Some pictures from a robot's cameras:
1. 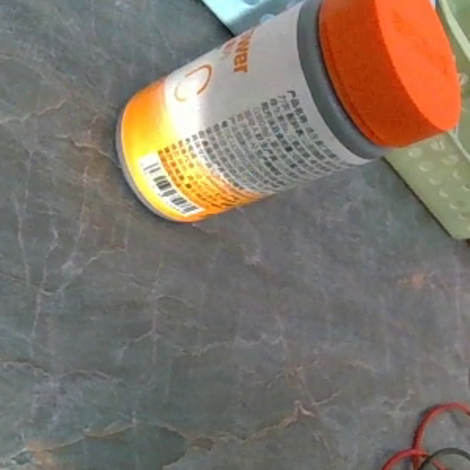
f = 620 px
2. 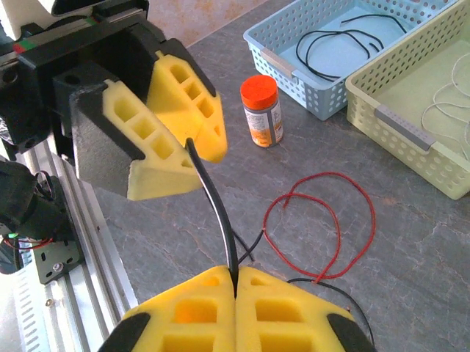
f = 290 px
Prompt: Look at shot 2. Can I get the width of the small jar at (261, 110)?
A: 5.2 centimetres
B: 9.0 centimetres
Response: A: 5.2 centimetres

